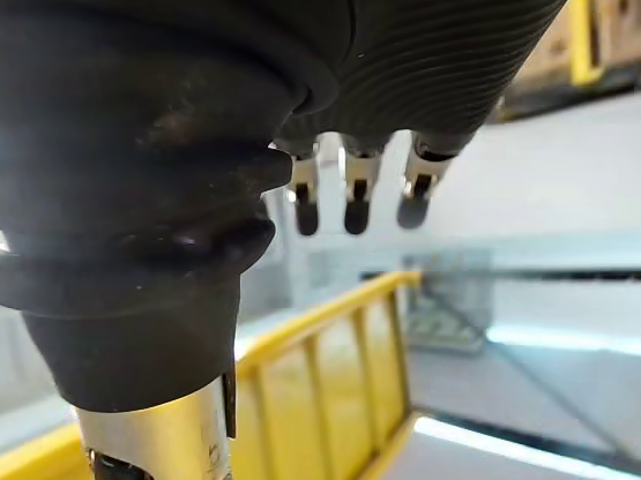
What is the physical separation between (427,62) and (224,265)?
5.8 centimetres

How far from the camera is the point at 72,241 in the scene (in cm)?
5.2

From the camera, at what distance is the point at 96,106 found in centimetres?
4.6

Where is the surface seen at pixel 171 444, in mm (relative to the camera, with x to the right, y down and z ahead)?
(-31, 43, 70)

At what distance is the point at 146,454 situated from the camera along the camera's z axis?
0.068 meters

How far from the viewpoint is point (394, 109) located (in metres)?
0.091

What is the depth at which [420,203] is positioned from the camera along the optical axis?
162 millimetres

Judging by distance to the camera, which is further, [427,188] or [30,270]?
[427,188]

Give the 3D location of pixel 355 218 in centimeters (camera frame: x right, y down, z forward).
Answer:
(1.8, -1.1, 18.3)

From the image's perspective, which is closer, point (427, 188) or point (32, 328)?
point (32, 328)

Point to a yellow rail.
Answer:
(320, 368)

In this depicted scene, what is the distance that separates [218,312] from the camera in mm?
68

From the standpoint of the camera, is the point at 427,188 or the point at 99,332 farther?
the point at 427,188

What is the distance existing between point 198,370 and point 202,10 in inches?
2.39

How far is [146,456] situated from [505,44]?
0.108 m

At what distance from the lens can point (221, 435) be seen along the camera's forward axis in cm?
7.9

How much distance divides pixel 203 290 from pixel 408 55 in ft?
0.199

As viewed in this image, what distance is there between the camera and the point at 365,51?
7.2 cm
